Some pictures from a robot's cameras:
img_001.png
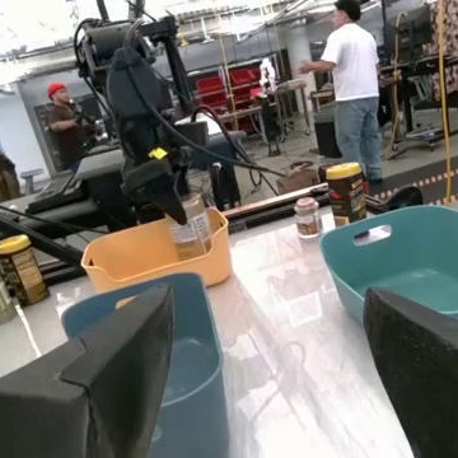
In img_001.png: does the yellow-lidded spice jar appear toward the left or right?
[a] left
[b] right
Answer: a
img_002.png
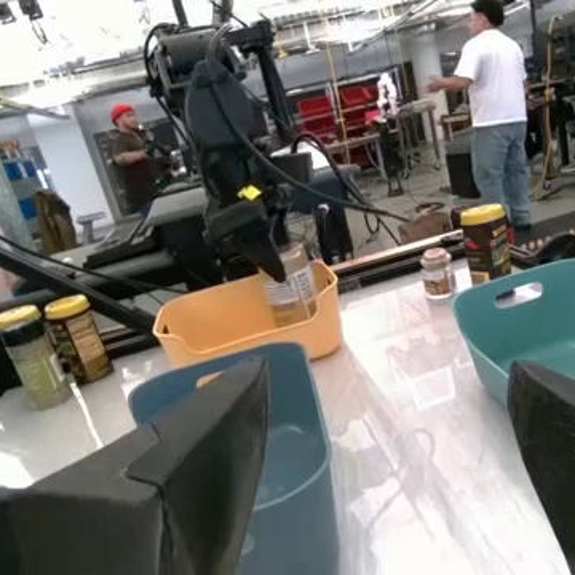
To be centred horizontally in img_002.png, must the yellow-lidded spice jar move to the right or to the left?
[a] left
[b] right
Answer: b
